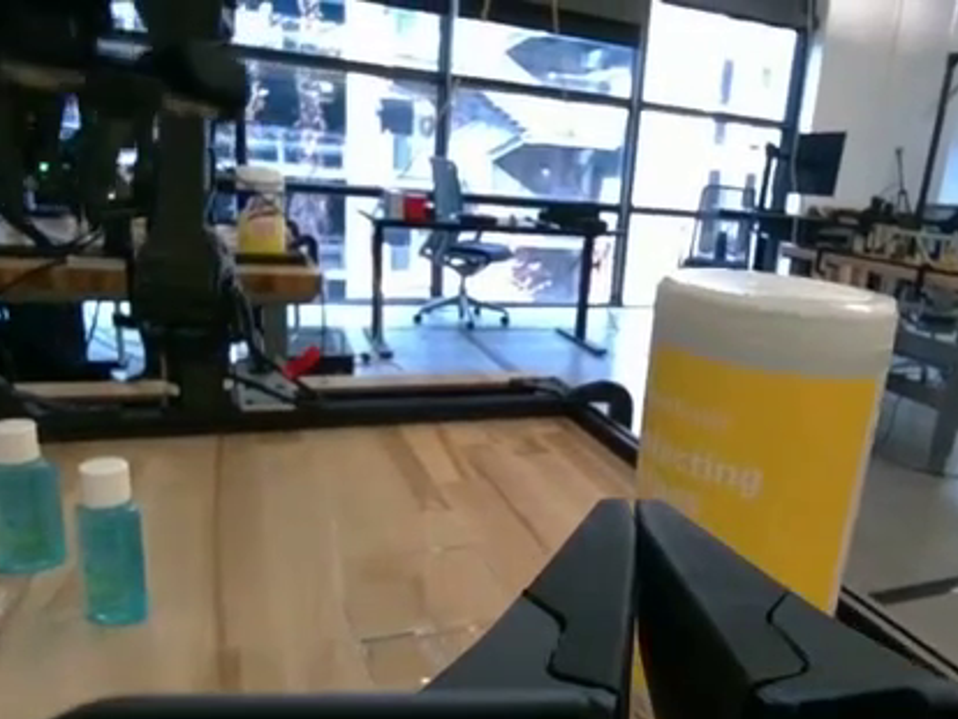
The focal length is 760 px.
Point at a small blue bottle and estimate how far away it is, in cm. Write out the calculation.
Pixel: (19, 477)
Endpoints: (10, 419), (31, 572)
Size in pixels = √((31 − 10)² + (572 − 419)²) = 154 px
Real size ≈ 9.4 cm
Depth = focal length × real size ÷ size in pixels = 760 × 9.4 ÷ 154 = 46.4 cm
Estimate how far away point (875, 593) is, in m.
2.233
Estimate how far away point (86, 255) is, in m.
1.554
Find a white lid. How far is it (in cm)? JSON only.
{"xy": [98, 482], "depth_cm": 37.6}
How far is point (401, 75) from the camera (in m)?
4.555
